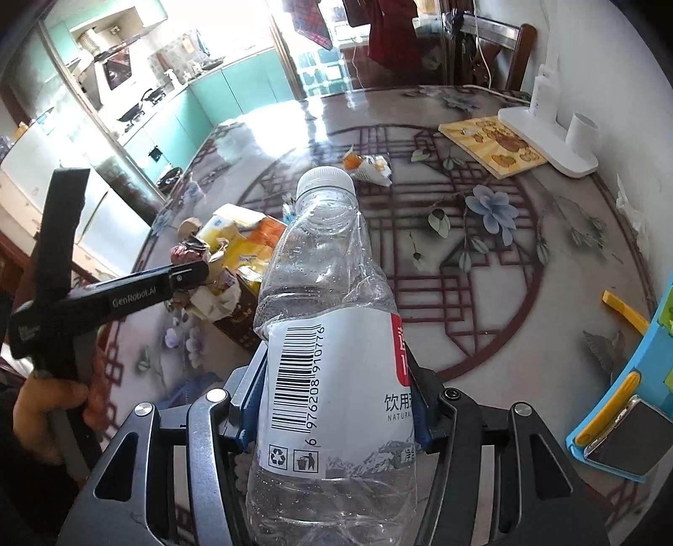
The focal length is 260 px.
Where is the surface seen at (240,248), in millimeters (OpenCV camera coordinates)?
(-103, -30, 279)

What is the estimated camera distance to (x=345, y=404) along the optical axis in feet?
0.245

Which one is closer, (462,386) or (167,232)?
(462,386)

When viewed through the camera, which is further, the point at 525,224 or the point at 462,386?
the point at 525,224

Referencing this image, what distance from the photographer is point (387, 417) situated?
7.4cm

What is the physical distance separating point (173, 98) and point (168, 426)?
9.337 feet

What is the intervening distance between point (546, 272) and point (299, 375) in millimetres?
283

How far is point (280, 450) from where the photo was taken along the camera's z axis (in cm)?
6.8

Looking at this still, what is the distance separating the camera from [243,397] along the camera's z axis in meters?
0.078

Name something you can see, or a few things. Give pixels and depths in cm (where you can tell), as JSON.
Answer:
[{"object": "white stand", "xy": [547, 139]}, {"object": "yellow stick", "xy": [627, 311]}, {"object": "clear plastic bottle", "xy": [328, 261]}, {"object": "blue-and-yellow toy", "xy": [623, 399]}, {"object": "yellow picture board", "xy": [492, 147], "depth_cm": 31.1}]

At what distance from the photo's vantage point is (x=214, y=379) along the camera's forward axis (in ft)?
0.820

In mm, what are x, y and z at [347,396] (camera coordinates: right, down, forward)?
(5, 39, 76)

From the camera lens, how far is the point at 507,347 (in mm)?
194

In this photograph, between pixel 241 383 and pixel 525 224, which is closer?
pixel 241 383

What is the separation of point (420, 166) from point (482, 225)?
0.129m

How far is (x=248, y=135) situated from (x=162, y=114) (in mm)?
2101

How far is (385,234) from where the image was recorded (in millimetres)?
288

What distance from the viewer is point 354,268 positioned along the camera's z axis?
11.1cm
